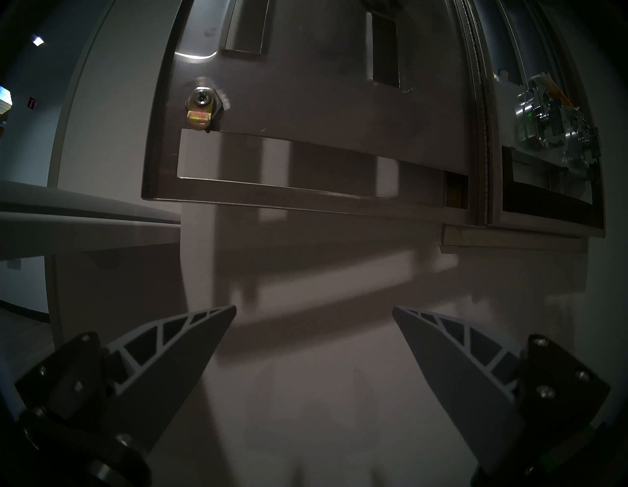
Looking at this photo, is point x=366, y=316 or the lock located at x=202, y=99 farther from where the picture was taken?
point x=366, y=316
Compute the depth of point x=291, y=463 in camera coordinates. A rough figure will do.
around 10 in
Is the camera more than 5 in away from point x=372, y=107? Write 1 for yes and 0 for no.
1
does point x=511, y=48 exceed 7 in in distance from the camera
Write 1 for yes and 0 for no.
1
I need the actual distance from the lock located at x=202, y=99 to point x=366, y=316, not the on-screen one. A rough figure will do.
around 10 in
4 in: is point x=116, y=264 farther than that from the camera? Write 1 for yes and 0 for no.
1
